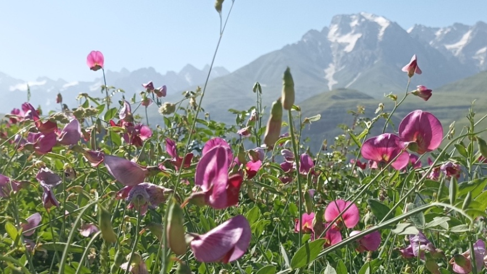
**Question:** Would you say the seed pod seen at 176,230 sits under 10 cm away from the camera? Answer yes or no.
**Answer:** No.

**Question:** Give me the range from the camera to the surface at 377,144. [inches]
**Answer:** 16.6 in.

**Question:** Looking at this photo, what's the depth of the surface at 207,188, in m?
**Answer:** 0.261 m.

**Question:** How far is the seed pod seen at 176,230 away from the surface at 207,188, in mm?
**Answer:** 42 mm.

